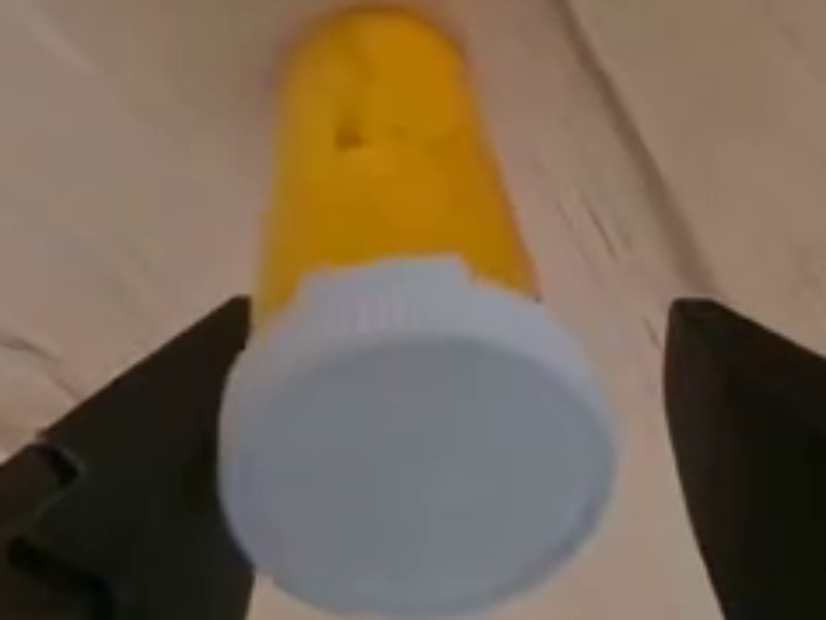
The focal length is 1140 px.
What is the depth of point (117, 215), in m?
0.136
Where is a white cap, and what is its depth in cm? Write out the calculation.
Position in the image: (421, 453)
Edge pixels: (222, 437), (610, 437)
Apparent size = 610 − 222 = 388 px
True size ≈ 2.5 cm
Distance = focal length × true size ÷ apparent size = 1140 × 2.5 ÷ 388 = 7.3 cm
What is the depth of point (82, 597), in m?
0.056
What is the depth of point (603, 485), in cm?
7.4
